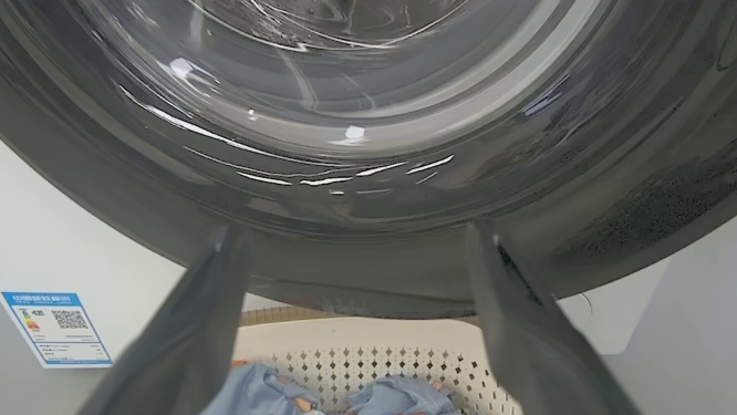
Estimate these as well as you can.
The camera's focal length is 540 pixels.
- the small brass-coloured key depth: Not in frame
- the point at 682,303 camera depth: 25.4 inches
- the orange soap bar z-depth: No orange soap bar in this image
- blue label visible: Yes
